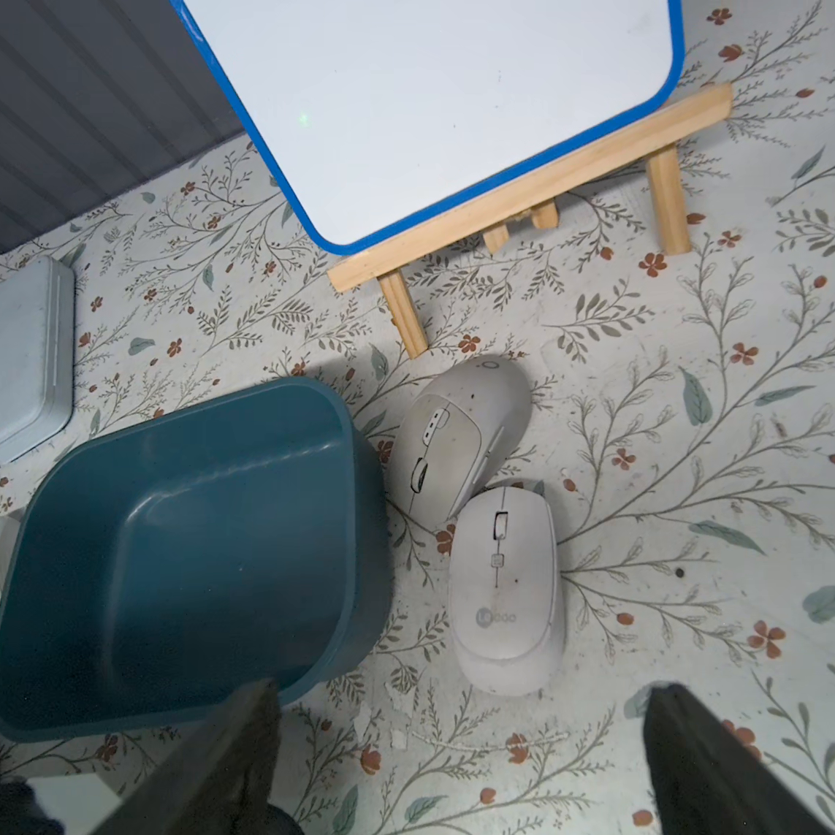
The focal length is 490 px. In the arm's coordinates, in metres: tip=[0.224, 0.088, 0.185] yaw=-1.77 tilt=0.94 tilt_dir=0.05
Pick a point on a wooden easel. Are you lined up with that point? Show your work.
Wooden easel: at (650, 138)
Where the gripper would land, going straight down: (581, 688)
Offset right in the picture ≈ 0.065 m
Offset up in the picture ≈ 0.232 m
Picture right, in the arm's axes = (cos(yaw), sin(yaw)) = (cos(-1.77), sin(-1.77)) = (-0.198, -0.980)
Picture up, in the arm's axes = (-sin(yaw), cos(yaw)) = (0.980, -0.198)
Move = offset right × picture right + offset up × picture up = 0.065 × (-0.198, -0.980) + 0.232 × (0.980, -0.198) = (0.214, -0.110) m
Goal = tip + move = (0.224, 0.088) + (0.214, -0.110) = (0.438, -0.022) m
Distance to move = √(0.214² + (-0.110)²) = 0.241 m
Lined up (within 0.02 m)? 0.241 ≥ 0.02, so no
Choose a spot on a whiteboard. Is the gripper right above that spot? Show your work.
Whiteboard: at (397, 101)
Where the gripper would land, going straight down: (581, 688)
Offset right in the picture ≈ -0.052 m
Offset up in the picture ≈ 0.246 m
Picture right, in the arm's axes = (cos(yaw), sin(yaw)) = (cos(-1.77), sin(-1.77)) = (-0.198, -0.980)
Picture up, in the arm's axes = (-sin(yaw), cos(yaw)) = (0.980, -0.198)
Move = offset right × picture right + offset up × picture up = -0.052 × (-0.198, -0.980) + 0.246 × (0.980, -0.198) = (0.251, 0.002) m
Goal = tip + move = (0.224, 0.088) + (0.251, 0.002) = (0.475, 0.090) m
Distance to move = √(0.251² + 0.002²) = 0.251 m
Lined up (within 0.02 m)? 0.251 ≥ 0.02, so no
